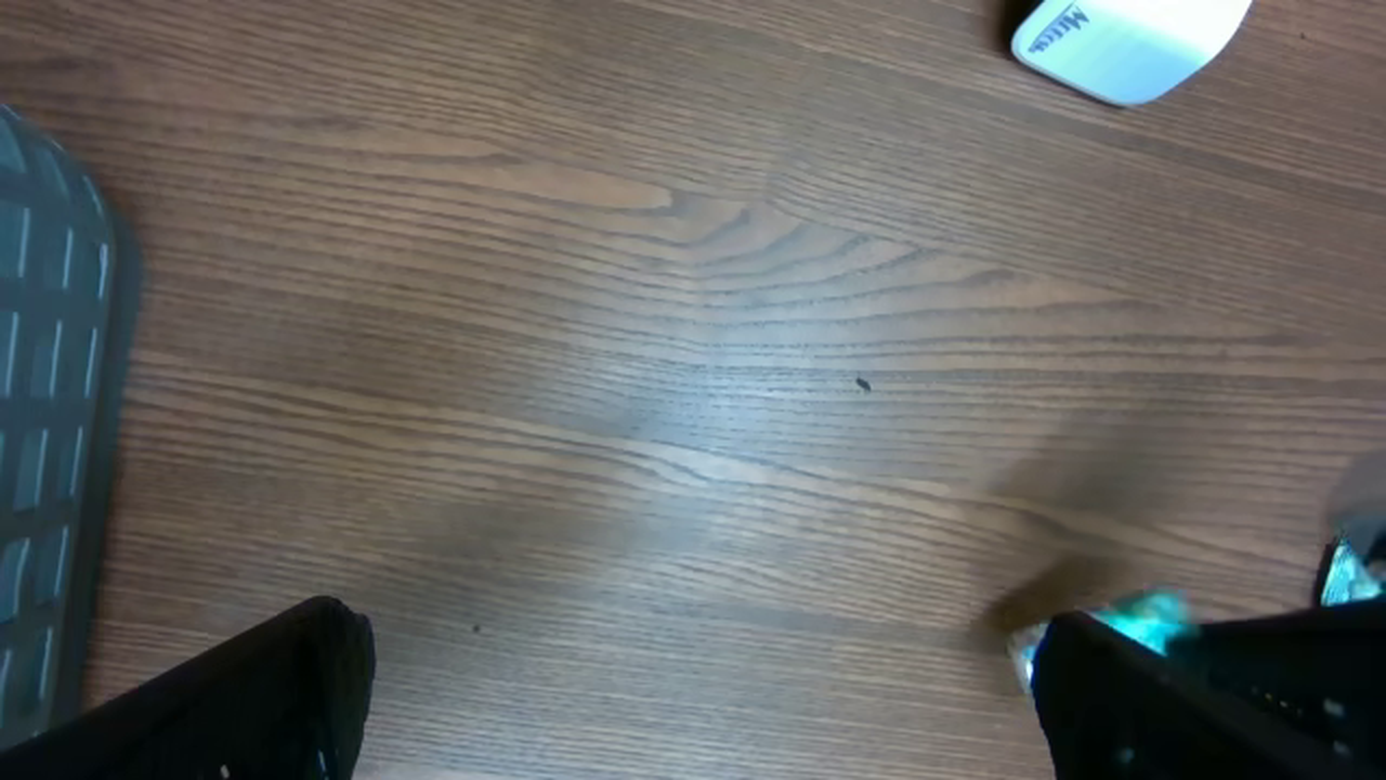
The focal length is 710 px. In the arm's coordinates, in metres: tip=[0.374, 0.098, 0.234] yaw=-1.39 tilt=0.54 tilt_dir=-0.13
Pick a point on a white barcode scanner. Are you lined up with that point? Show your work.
White barcode scanner: pixel (1118, 46)
Where the gripper would land: (600, 489)
Gap right in the picture ~ 0.246 m
Gap up in the picture ~ 0.219 m
Picture right, in the arm's axes = (cos(yaw), sin(yaw)) = (cos(-1.39), sin(-1.39)) = (0.180, -0.984)
Picture up, in the arm's axes = (-sin(yaw), cos(yaw)) = (0.984, 0.180)
Move = gap right * picture right + gap up * picture up = 0.246 * (0.180, -0.984) + 0.219 * (0.984, 0.180) = (0.260, -0.203) m
Target = tip + move = (0.374, 0.098) + (0.260, -0.203) = (0.634, -0.105) m
Distance to move = sqrt(0.260**2 + (-0.203)**2) = 0.330 m
Lined up (within 0.02 m)? 0.330 >= 0.02, so no
